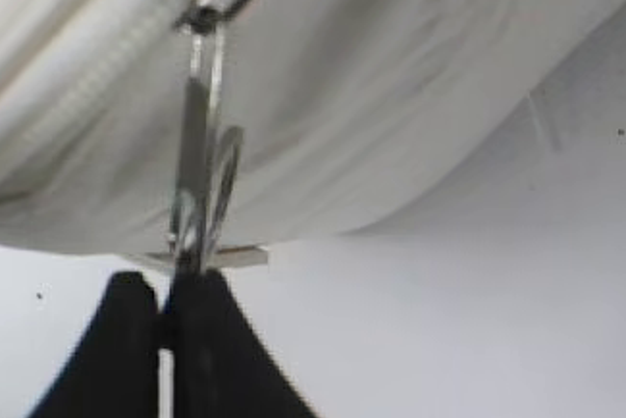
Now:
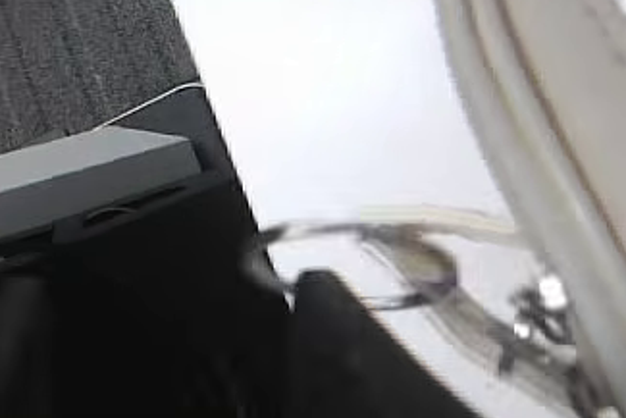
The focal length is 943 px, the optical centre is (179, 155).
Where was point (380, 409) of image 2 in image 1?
on the gripper
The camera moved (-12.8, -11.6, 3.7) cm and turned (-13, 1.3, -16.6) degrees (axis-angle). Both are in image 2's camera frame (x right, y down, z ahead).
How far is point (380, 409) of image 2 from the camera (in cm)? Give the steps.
Match in image 1: it moves with the camera, so can't triangulate
Estimated depth ≈ 8.6 cm
